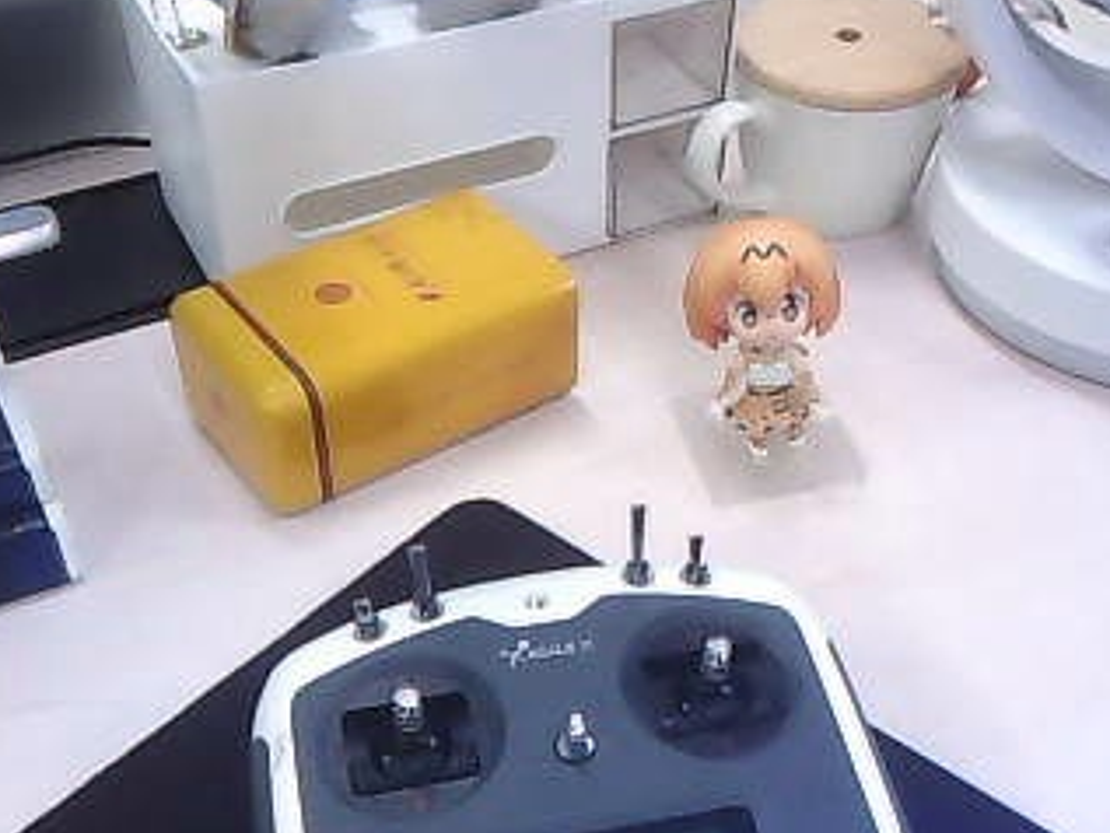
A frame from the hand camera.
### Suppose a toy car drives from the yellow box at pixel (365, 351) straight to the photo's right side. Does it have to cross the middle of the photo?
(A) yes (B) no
A

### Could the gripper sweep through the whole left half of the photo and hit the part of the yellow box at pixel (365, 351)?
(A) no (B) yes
B

